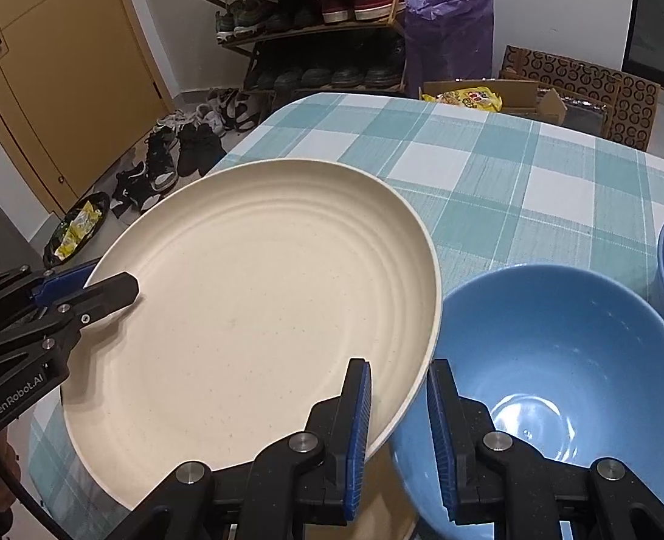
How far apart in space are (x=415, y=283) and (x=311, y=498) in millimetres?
104

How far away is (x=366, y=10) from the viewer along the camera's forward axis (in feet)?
2.663

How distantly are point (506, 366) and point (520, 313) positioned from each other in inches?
1.68

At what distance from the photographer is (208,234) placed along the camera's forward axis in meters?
0.215

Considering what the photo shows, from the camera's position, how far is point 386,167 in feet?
1.354

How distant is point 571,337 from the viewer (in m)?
0.200

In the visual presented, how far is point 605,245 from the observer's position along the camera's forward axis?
280 millimetres

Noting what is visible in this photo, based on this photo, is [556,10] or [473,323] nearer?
[473,323]

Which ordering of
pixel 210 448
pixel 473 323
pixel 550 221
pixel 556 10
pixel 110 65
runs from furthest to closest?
pixel 110 65 → pixel 556 10 → pixel 550 221 → pixel 473 323 → pixel 210 448

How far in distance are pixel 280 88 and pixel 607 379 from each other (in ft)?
3.965

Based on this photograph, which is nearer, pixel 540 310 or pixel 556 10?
pixel 540 310

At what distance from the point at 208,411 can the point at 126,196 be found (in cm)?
139.2

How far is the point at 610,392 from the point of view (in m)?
0.181

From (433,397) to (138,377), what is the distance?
14.7 centimetres

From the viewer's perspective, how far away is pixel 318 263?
187 mm

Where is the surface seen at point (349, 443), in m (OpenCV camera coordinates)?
(0.003, 0.040, 0.080)

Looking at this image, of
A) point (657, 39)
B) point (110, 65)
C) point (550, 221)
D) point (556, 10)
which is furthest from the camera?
point (110, 65)

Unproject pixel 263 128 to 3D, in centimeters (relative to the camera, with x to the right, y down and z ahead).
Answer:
(-11.1, -21.6, 54.3)

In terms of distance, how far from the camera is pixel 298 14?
3.012ft

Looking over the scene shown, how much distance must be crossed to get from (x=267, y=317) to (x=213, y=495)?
11.1 centimetres

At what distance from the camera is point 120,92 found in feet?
5.225

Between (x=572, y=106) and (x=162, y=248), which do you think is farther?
(x=572, y=106)

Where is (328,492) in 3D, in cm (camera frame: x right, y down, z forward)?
(-0.2, 4.5, 6.7)
